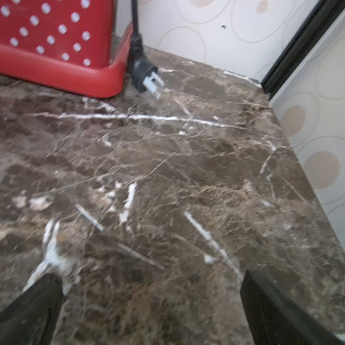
### To get my fingers lined up with the red white-dotted toaster @ <12, 36>, which way and how far do I move sideways, in millimetres? Reply in plain English.
Something like 135 mm left.

### up/down in my cam frame to face the red white-dotted toaster @ <12, 36>
Reply in plain English.
Up in the wrist-cam view.

### How far does the TCP still need to travel forward to reach the level of the red white-dotted toaster @ <12, 36>, in millimetres? Reply in plain English.
I'd say 155 mm.

